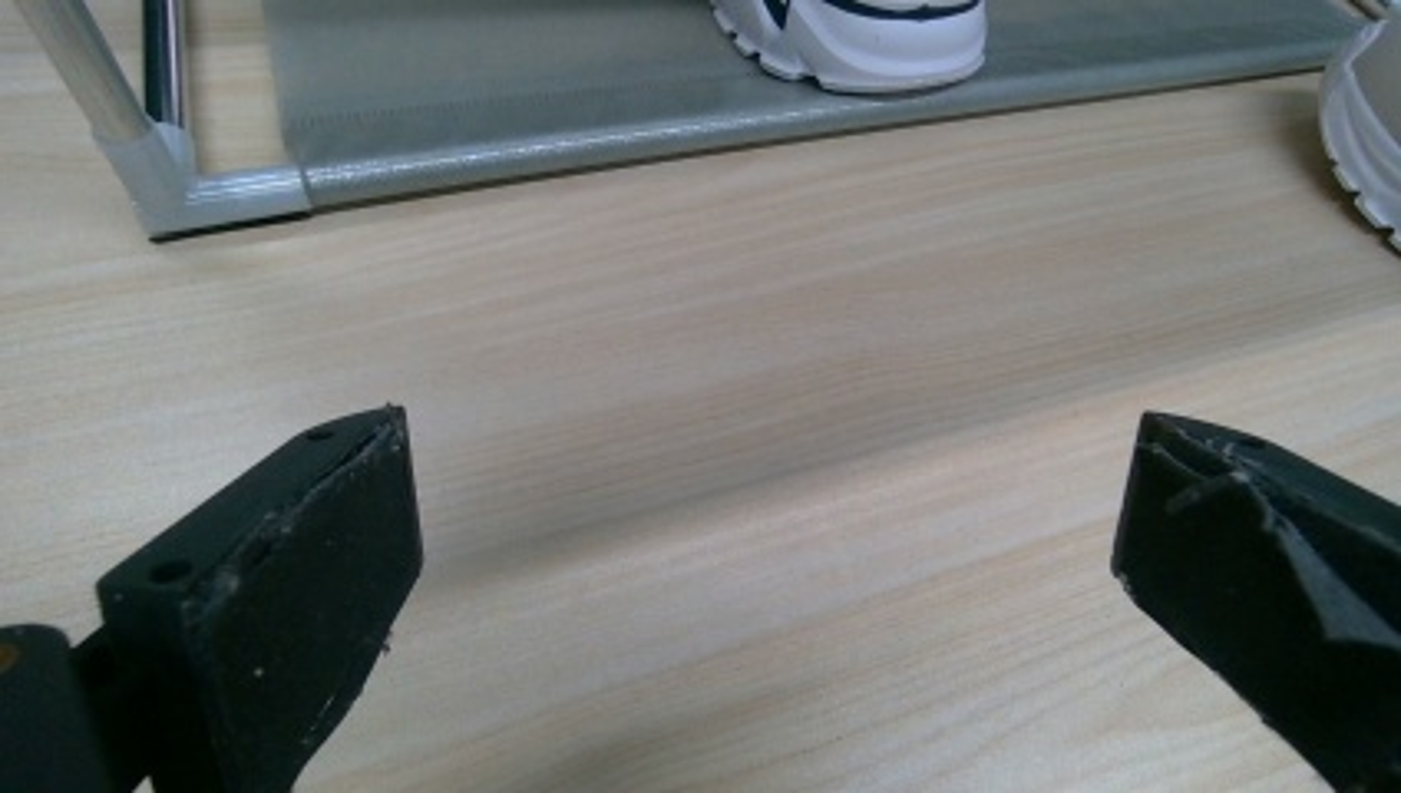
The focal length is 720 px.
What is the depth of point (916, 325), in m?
0.193
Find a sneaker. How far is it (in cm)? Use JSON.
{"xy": [867, 44], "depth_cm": 20.9}
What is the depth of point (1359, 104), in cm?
24.4
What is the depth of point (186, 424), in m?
0.148
